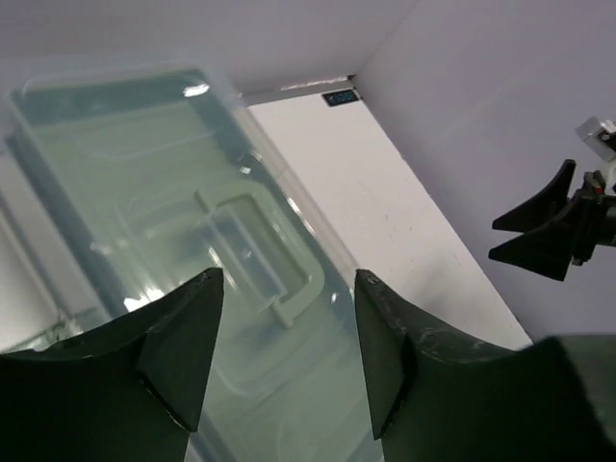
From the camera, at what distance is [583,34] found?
0.604 meters

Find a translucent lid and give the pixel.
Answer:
[144,192]

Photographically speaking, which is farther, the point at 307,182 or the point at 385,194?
the point at 385,194

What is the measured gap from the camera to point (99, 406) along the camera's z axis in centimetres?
6.1

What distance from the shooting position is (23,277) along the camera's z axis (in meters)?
0.382

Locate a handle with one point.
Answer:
(260,260)

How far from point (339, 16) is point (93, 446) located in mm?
719

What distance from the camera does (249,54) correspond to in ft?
1.954

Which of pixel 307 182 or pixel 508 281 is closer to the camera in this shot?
pixel 307 182

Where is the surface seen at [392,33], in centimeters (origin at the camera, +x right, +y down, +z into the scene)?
(19.7, -43.3, 80.5)

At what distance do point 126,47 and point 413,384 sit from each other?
0.506 m

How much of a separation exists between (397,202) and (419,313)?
0.681 meters

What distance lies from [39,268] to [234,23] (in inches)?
15.44

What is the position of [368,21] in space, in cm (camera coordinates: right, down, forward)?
(12.9, -40.7, 71.5)

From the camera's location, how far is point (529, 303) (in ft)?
2.685

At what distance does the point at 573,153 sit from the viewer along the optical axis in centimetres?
67.0

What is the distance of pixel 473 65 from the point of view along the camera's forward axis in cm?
72.5

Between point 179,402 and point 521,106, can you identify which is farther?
point 521,106

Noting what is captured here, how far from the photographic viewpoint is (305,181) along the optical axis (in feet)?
2.126
